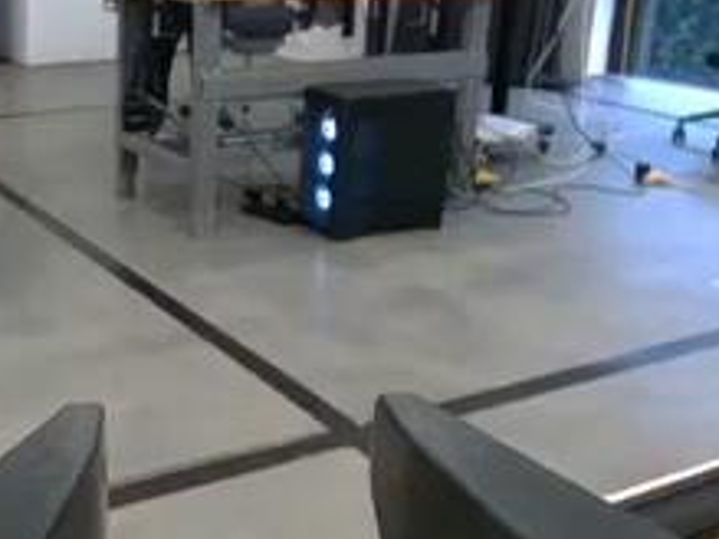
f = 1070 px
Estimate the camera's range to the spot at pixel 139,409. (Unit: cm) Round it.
236 cm
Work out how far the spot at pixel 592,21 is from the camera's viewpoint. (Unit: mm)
6046 mm
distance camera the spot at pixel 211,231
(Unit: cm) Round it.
363 cm
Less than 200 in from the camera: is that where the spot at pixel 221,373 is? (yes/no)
Yes
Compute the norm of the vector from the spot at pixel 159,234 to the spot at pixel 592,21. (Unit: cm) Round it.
336 cm
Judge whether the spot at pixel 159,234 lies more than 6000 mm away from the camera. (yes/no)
No
